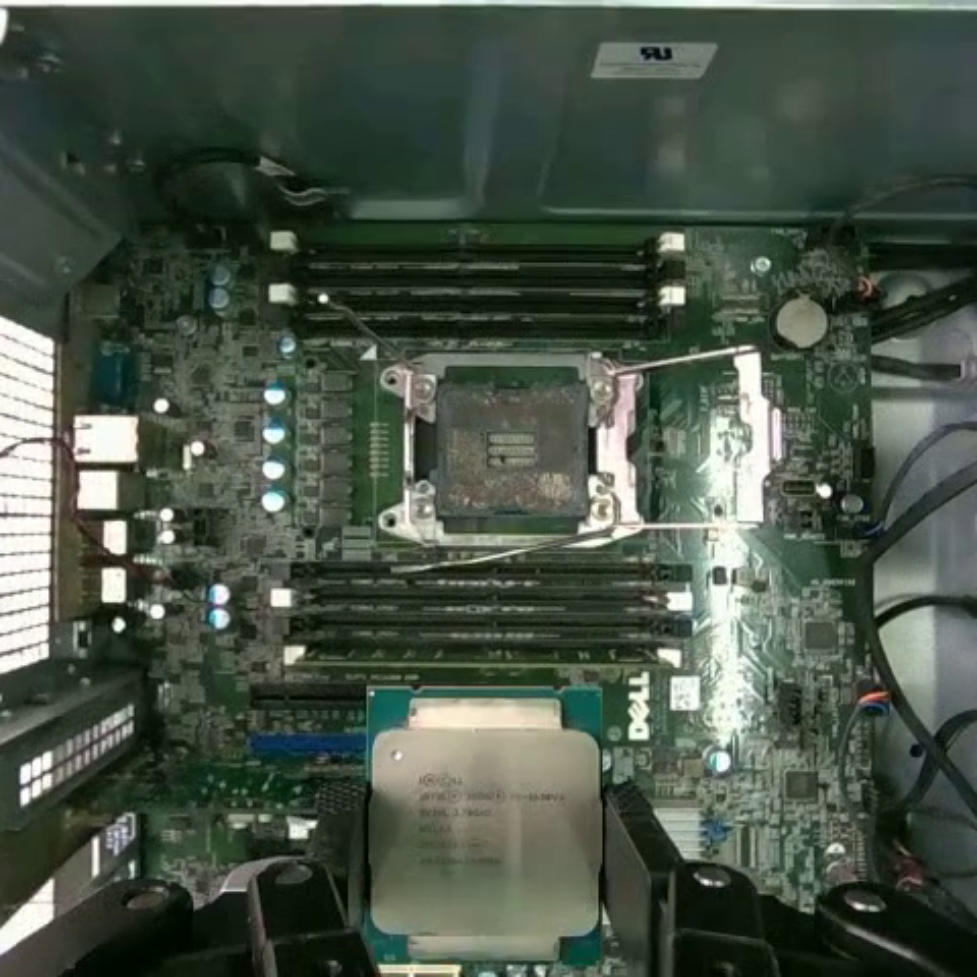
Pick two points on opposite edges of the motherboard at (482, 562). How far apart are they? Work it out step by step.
True span ≈ 27.9 cm
Opposite edges: (134, 557), (849, 569)
Span in the image = √((849 − 134)² + (569 − 557)²) = 715 px
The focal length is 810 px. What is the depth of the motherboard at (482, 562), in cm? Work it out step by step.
Depth = focal length × true span / span in the image = 810 × 27.9 / 715 = 31.6 cm
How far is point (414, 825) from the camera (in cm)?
15.0
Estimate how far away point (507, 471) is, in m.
0.314
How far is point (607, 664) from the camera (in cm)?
31.3
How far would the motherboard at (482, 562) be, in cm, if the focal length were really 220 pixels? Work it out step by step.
Depth = focal length × true span / span in the image = 220 × 27.9 / 715 = 8.6 cm
